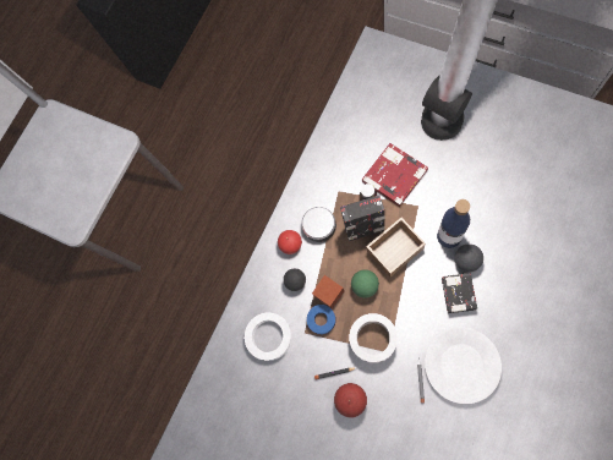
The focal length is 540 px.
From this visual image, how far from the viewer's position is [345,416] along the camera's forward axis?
117.9 cm

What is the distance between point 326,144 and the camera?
1416mm

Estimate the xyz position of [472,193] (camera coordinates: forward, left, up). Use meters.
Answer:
(1.325, -0.415, 0.090)

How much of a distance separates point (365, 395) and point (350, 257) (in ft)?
1.089

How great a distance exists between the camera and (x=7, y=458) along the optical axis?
206.3cm

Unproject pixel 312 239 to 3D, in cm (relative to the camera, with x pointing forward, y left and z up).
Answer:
(132.0, -1.6, -2.3)

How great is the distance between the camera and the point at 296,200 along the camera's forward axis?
4.539 ft

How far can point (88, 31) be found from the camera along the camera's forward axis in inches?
101.60

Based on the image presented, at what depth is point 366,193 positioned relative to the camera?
122.6 cm

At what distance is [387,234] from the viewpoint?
129.7cm

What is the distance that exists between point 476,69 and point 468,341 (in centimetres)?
71.7

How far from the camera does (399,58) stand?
1.458 m

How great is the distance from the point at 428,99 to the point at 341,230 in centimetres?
37.6

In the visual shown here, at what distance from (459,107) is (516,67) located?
3.648 feet

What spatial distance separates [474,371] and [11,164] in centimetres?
165.5

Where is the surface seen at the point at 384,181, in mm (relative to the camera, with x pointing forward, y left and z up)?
(1340, -197, 121)

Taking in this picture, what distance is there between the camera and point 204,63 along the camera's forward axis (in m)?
2.444
